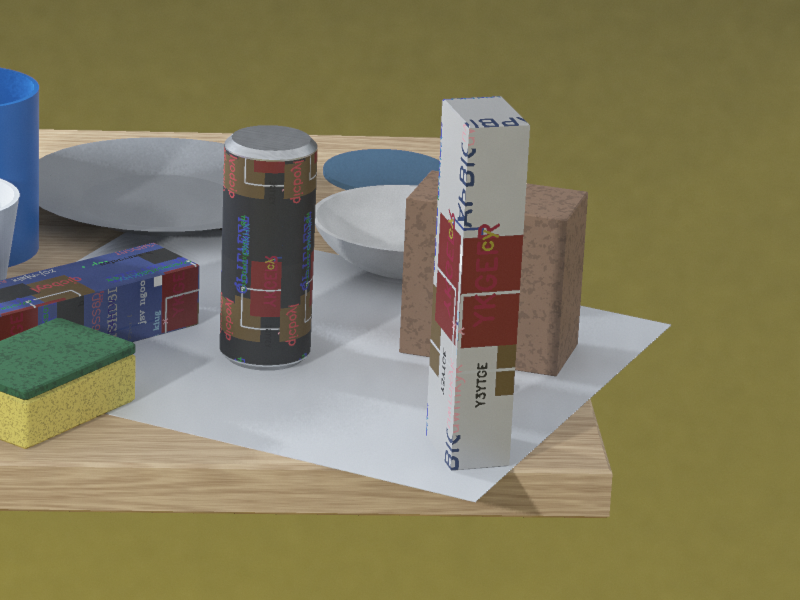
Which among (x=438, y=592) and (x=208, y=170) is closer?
(x=208, y=170)

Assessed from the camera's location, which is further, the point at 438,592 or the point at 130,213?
the point at 438,592

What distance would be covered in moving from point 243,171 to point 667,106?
270.6 cm

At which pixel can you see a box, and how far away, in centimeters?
[477,281], 167.0 centimeters

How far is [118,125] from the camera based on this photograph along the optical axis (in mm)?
4260

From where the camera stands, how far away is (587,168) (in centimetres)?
417.8

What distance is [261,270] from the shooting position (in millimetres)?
1800

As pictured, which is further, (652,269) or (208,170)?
(652,269)

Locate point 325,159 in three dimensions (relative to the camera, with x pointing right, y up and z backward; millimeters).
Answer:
(-51, 97, -2179)

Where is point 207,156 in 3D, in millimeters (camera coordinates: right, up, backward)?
(-130, 97, -2135)

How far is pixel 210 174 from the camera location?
2119mm

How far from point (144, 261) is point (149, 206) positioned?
194 millimetres

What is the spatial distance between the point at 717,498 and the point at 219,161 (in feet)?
4.03

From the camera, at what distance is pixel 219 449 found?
1.72m

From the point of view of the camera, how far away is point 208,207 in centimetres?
206.6

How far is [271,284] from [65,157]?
13.99 inches

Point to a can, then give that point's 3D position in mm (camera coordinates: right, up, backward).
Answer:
[268,247], at (-75, 30, -1794)

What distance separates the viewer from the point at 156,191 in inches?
82.30

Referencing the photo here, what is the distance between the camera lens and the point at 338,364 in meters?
1.84
